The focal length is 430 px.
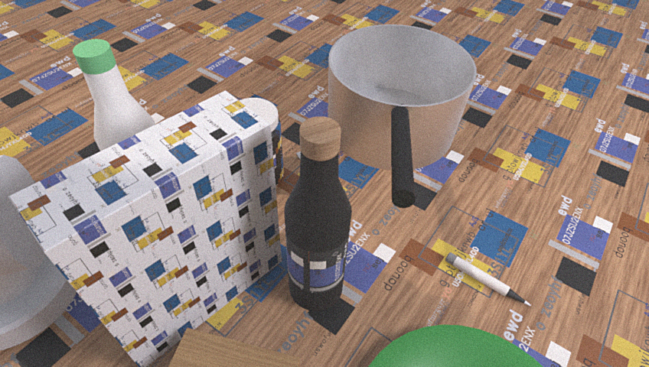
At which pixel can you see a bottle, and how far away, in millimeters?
[317, 219], 354 millimeters

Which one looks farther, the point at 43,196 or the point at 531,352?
the point at 531,352

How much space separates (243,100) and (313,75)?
0.857 feet

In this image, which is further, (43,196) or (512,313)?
(512,313)

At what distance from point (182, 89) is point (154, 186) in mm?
465

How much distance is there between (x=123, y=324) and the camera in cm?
35.9

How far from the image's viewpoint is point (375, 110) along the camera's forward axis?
53.8 centimetres

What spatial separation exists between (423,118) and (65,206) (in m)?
0.399

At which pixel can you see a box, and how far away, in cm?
(164, 222), 32.5 cm

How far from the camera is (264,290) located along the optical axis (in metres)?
0.479

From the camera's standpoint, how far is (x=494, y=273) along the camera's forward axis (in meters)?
0.502

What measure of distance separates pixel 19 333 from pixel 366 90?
566 mm

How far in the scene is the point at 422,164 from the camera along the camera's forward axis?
1.997 feet

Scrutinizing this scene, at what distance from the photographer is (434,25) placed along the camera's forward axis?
0.890m

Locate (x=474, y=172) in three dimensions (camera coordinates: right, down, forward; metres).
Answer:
(0.213, -0.016, 0.611)

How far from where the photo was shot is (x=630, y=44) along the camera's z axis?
0.861 metres

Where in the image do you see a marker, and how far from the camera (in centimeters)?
(484, 277), 48.6 centimeters

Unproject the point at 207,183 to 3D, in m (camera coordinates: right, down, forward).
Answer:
(-0.091, 0.000, 0.335)

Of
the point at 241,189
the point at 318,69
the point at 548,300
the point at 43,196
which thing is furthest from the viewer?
the point at 318,69

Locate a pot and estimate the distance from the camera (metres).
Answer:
[398, 79], 0.720 metres

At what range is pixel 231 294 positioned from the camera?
46.3 centimetres
